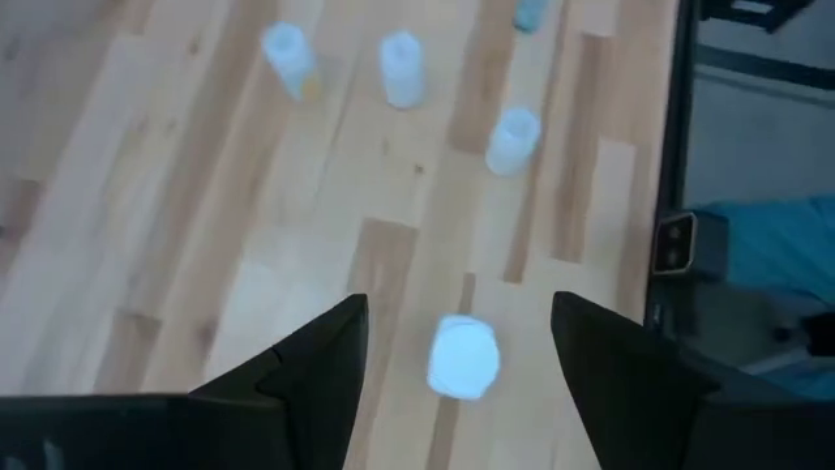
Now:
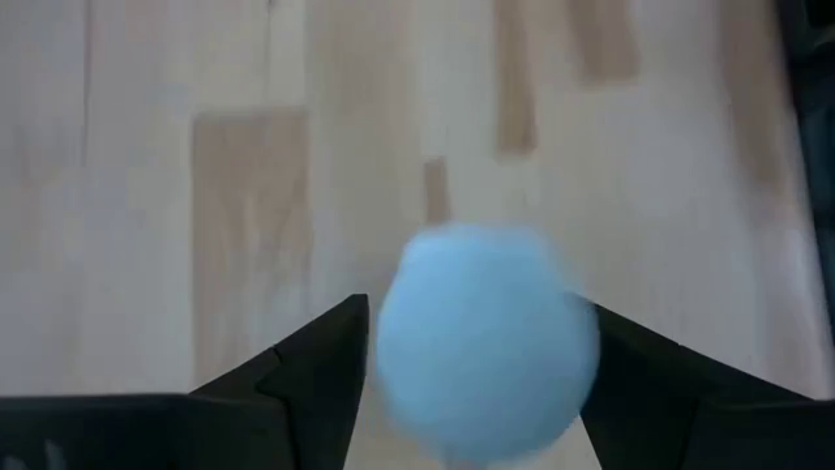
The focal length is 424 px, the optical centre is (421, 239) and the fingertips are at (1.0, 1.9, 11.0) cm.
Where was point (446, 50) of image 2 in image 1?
[492, 221]
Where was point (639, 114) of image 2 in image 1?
[575, 279]
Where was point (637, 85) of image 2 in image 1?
[577, 265]
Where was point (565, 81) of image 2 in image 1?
[545, 252]
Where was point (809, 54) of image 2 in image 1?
[655, 277]
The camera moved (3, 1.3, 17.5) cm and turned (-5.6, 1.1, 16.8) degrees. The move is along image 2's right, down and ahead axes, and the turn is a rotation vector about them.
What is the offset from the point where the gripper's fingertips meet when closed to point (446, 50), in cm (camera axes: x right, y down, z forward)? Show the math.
In image 1: (492, 221)
Lens distortion: small
With the camera's turn undone = (492, 221) rotated by (5.6, -1.1, -16.8) degrees = (470, 161)
Parallax in y = 161 - 50 = 111 px
Pixels from centre = 161 - 239 = -78 px
Depth = (focal length * move down - pixels from centre * move ahead) / parallax = (424 * 1.3 - (-78) * 17.5) / 111 = (551.2 - (-1365)) / 111 = 1916.2 / 111 = 17.3 cm
Right of the camera = (x - centre x) * depth / focal length = (446 - 421) * 17.3 / 424 = 1.0 cm
Down from the camera = (y - centre y) * depth / focal length = (50 - 239) * 17.3 / 424 = -7.7 cm
From the fingertips = (right, down, depth) - fingertips = (1.0, -7.7, 17.3) - (1.0, 1.9, 11.0) = (0.0, -9.6, 6.3) cm
If I closed now, would that point be between the fingertips? no
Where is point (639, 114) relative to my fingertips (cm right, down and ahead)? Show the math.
In image 1: (575, 279)
Lens distortion: small
With the camera's turn undone = (575, 279) rotated by (5.6, -1.1, -16.8) degrees = (565, 193)
Parallax in y = 193 - 114 = 79 px
Pixels from centre = 193 - 239 = -46 px
Depth = (focal length * move down - pixels from centre * move ahead) / parallax = (424 * 1.3 - (-46) * 17.5) / 79 = (551.2 - (-805)) / 79 = 1356.2 / 79 = 17.2 cm
Right of the camera = (x - centre x) * depth / focal length = (639 - 421) * 17.2 / 424 = 8.8 cm
Down from the camera = (y - centre y) * depth / focal length = (114 - 239) * 17.2 / 424 = -5.1 cm
From the fingertips = (right, down, depth) - fingertips = (8.8, -5.1, 17.2) - (1.0, 1.9, 11.0) = (7.8, -7.0, 6.2) cm
If I closed now, would that point be between the fingertips? no
